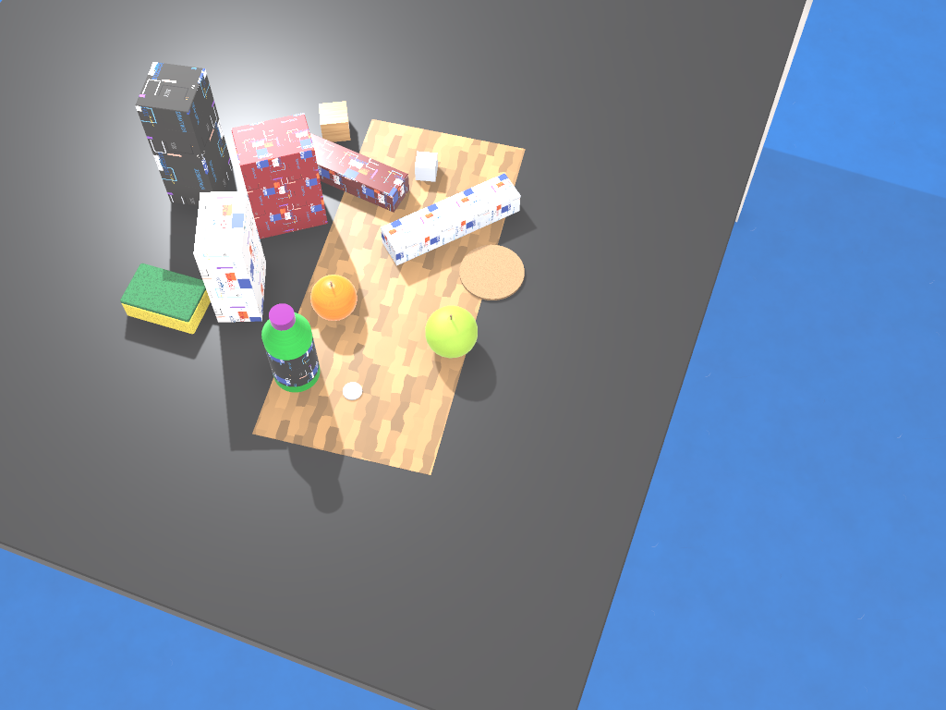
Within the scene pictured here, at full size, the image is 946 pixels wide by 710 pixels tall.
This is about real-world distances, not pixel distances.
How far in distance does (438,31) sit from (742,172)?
51.8cm

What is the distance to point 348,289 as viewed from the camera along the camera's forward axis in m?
1.485

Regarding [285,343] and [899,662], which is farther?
[899,662]

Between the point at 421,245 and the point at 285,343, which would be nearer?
the point at 285,343

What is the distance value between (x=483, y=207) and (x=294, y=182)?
10.13 inches

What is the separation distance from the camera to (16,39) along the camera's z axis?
176.7cm

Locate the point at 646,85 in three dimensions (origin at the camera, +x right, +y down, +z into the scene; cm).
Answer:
(26.0, -40.5, 172.6)

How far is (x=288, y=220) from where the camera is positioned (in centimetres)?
156.6

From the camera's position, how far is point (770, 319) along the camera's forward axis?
7.363 ft

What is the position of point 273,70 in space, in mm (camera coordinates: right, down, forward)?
(-301, -430, 1737)

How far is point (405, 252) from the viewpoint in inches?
60.88

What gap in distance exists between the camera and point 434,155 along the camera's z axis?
5.315 feet

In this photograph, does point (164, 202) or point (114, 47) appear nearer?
point (164, 202)

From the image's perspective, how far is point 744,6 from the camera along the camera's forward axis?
71.21 inches

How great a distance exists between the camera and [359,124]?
1.686 m

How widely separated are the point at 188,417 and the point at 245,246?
0.754 ft

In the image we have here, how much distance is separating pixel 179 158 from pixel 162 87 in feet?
0.338
